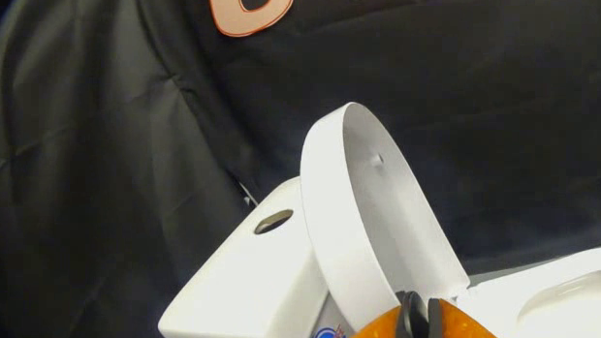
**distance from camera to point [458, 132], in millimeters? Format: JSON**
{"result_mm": 826}

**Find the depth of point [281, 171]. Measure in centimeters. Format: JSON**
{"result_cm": 115.0}

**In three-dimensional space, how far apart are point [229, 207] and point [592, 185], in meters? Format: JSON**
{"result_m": 1.255}

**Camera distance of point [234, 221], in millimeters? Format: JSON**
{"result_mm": 1093}

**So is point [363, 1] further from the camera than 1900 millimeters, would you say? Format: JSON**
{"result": false}

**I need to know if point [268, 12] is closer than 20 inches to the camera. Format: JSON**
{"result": false}

